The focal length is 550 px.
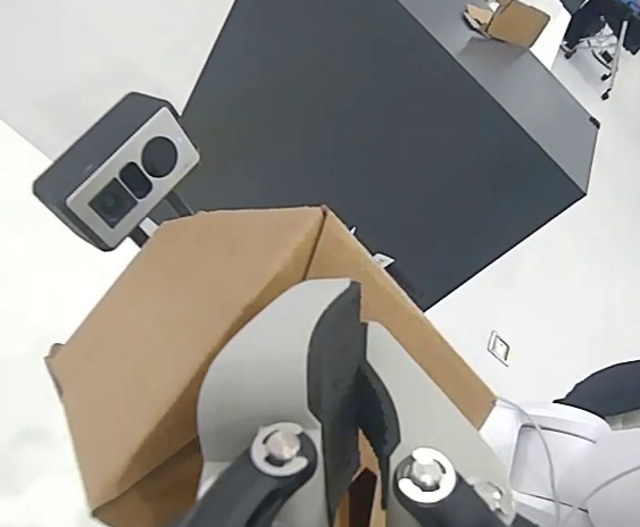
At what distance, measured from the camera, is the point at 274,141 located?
4.128 feet

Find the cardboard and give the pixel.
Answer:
(188,328)

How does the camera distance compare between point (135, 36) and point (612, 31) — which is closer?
point (135, 36)

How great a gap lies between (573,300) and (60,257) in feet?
8.500

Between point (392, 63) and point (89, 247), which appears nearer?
point (89, 247)

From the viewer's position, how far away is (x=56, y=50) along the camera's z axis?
5.843 feet

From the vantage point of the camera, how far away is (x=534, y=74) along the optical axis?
47.04 inches

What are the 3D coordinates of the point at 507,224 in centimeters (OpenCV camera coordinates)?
(38.1, -8.0, 109.9)

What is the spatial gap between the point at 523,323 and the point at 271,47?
1693 mm

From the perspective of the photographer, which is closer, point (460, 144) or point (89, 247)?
point (89, 247)

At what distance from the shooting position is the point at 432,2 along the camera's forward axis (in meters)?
1.078

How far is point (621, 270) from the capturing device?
10.457ft

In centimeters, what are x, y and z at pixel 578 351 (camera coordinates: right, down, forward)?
(121.1, 40.6, 244.6)

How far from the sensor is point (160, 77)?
1975mm

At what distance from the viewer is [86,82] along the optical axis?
177.8 cm

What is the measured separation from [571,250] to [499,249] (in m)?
2.103

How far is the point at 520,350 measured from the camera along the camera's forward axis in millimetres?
2204

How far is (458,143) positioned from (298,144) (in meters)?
0.358
